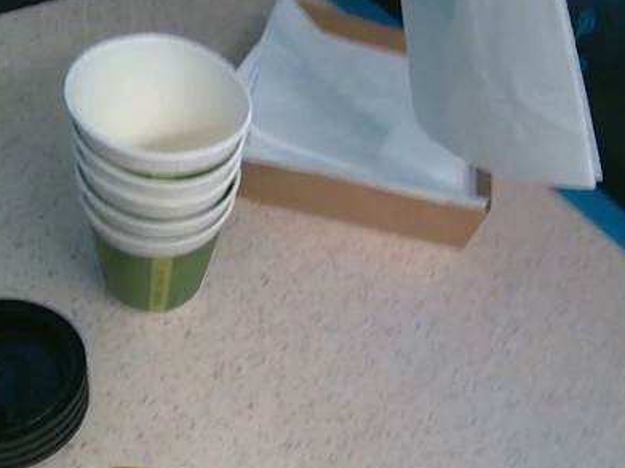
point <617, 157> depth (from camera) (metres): 0.629
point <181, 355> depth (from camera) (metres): 0.435
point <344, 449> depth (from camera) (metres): 0.418
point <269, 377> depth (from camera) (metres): 0.438
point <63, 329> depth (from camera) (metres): 0.374
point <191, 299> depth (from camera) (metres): 0.464
